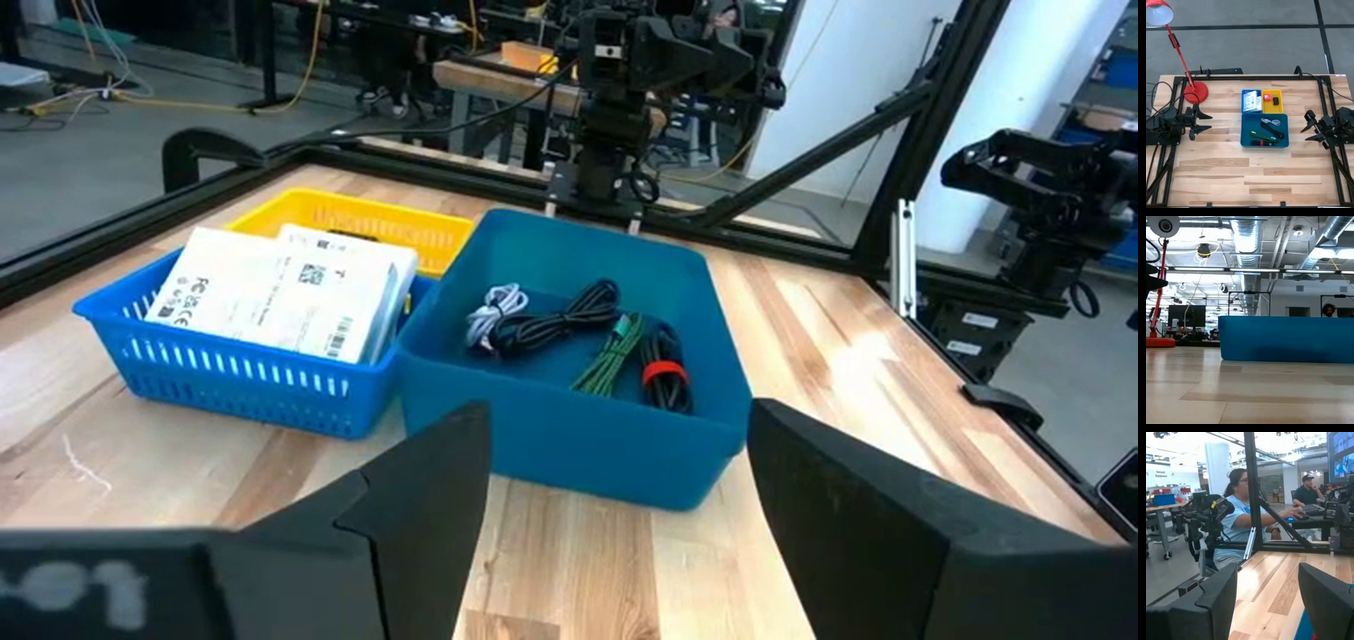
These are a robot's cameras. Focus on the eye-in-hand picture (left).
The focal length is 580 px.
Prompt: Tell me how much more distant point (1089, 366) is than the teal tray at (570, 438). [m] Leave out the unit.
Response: 2.79

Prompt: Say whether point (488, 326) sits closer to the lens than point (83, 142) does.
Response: Yes.

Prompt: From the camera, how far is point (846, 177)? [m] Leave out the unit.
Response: 4.73

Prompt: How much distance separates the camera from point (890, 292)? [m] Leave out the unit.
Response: 0.73

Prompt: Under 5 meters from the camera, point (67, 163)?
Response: Yes.

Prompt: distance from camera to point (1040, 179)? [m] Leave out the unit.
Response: 0.78

